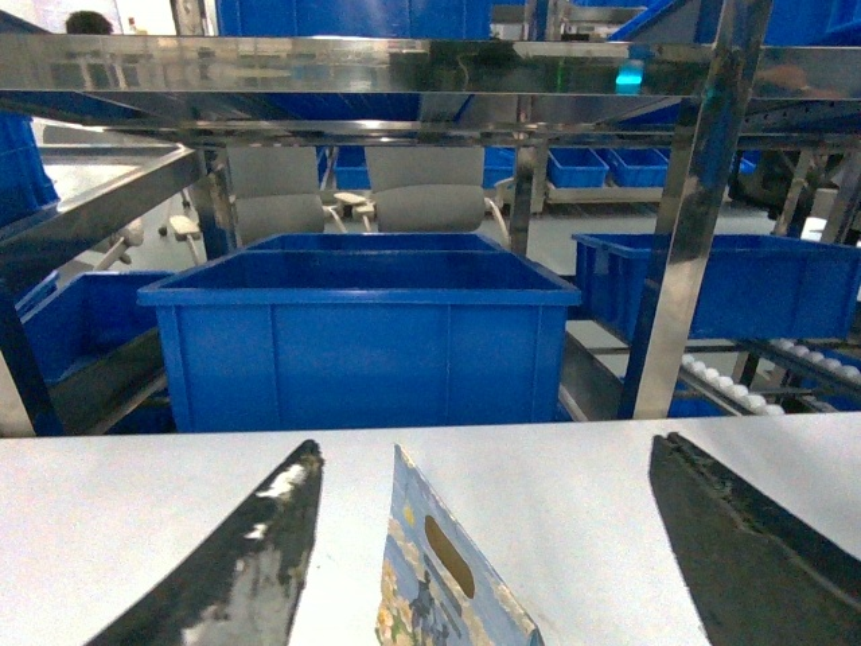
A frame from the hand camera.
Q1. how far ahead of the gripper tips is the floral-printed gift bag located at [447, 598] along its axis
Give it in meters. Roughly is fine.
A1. 0.08

